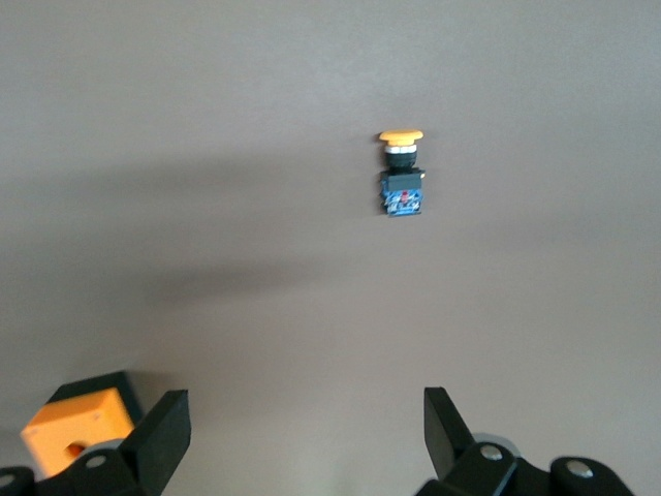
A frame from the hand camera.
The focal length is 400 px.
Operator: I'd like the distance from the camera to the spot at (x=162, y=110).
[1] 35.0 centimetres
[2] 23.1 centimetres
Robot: [1]
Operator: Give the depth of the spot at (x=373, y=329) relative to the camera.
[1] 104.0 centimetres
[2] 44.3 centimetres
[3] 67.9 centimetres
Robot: [2]
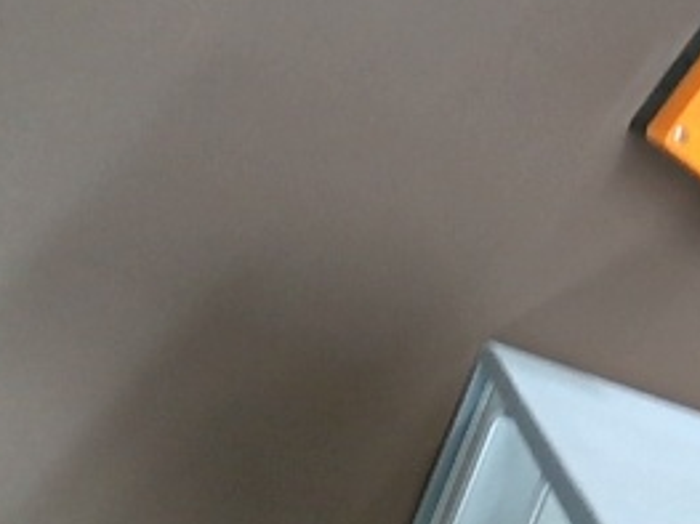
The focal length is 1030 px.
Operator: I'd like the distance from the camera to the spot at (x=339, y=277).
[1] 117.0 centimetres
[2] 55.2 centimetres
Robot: [2]
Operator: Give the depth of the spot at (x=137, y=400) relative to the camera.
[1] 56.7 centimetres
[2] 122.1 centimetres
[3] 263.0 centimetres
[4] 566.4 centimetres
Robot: [1]
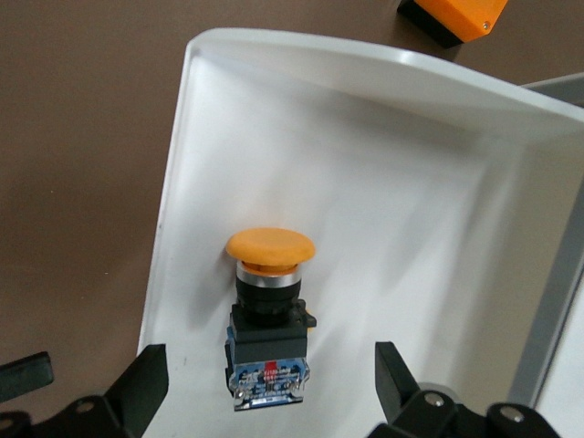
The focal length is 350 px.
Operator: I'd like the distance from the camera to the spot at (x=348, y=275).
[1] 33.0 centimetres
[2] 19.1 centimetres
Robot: [2]
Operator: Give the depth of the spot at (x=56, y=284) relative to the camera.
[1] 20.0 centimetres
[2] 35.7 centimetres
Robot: [2]
